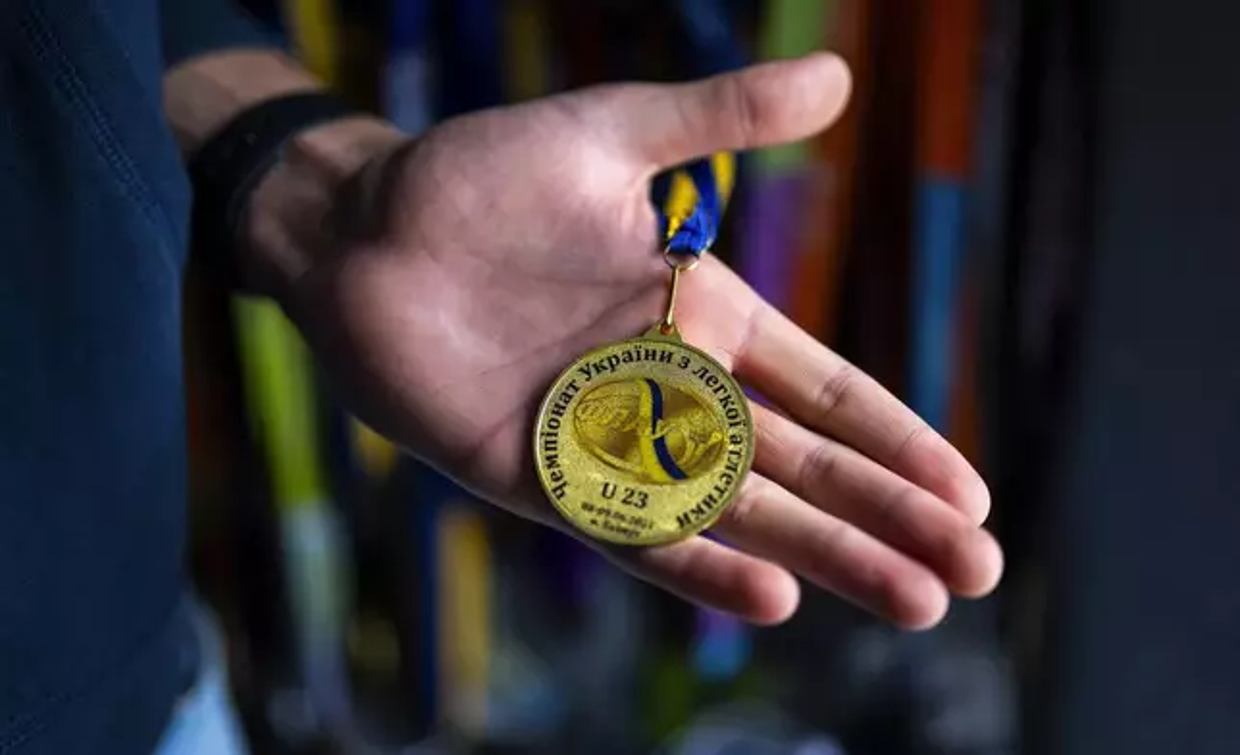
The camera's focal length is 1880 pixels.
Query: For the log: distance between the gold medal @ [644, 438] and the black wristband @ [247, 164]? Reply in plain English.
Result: About 6 inches.
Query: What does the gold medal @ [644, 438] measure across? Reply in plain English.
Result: Around 2 inches across.
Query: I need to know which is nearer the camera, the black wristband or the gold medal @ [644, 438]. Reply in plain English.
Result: Closer: the gold medal
